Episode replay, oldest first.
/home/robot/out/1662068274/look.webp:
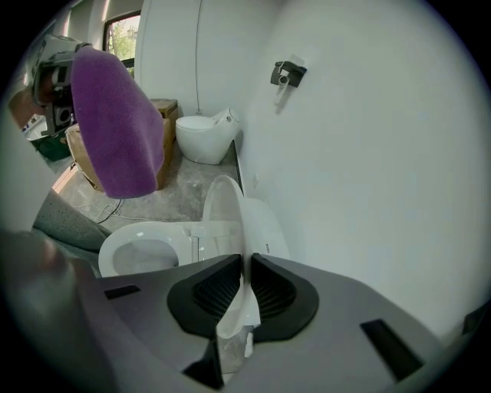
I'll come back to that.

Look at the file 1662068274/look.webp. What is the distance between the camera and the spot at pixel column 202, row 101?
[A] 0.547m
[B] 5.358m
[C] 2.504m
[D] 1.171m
[D] 1.171m
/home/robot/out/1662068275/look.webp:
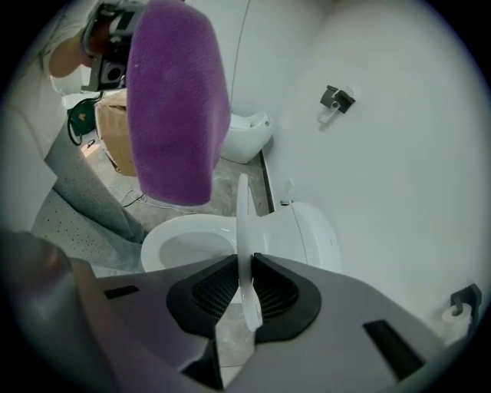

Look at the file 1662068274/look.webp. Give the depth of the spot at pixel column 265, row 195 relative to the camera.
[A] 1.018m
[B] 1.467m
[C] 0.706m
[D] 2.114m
[C] 0.706m
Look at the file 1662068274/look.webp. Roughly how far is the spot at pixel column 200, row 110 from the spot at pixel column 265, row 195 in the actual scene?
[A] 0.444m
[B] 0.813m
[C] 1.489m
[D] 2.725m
[C] 1.489m
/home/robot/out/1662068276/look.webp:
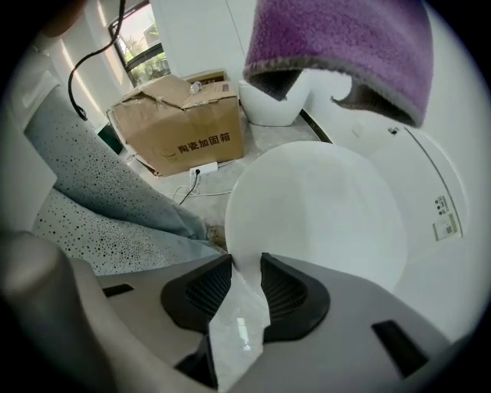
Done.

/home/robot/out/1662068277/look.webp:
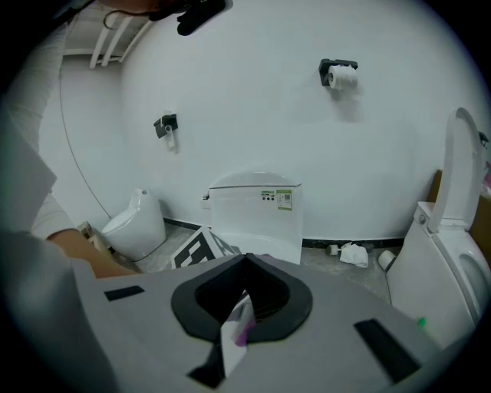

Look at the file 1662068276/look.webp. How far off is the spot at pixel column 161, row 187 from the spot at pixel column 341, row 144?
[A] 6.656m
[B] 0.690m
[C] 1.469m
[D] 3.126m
[C] 1.469m
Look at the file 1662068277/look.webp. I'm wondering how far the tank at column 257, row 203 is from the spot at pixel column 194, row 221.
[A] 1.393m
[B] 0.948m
[B] 0.948m
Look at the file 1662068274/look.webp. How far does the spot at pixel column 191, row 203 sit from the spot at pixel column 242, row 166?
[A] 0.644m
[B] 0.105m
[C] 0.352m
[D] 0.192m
[A] 0.644m
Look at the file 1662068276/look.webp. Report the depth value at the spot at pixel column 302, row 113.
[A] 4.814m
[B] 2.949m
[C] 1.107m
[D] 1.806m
[C] 1.107m
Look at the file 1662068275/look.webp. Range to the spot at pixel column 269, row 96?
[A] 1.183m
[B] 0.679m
[A] 1.183m
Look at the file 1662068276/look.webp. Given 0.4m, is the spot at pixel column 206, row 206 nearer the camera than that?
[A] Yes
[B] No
[B] No
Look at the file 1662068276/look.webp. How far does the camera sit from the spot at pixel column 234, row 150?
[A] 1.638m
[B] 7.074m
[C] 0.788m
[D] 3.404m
[C] 0.788m
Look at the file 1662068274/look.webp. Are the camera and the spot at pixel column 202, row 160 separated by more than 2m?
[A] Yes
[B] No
[B] No
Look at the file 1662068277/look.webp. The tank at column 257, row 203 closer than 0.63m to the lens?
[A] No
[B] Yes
[B] Yes
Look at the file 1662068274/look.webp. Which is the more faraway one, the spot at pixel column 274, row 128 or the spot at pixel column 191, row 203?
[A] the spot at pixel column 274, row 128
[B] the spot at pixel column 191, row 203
[B] the spot at pixel column 191, row 203
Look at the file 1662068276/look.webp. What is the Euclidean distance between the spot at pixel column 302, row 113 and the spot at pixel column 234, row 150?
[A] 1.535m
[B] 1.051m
[B] 1.051m
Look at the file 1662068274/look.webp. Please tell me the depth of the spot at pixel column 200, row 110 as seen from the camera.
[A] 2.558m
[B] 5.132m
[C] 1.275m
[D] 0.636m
[C] 1.275m
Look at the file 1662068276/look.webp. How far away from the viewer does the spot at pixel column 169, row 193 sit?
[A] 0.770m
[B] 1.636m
[A] 0.770m
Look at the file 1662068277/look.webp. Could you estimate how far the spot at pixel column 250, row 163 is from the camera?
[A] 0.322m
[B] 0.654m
[B] 0.654m
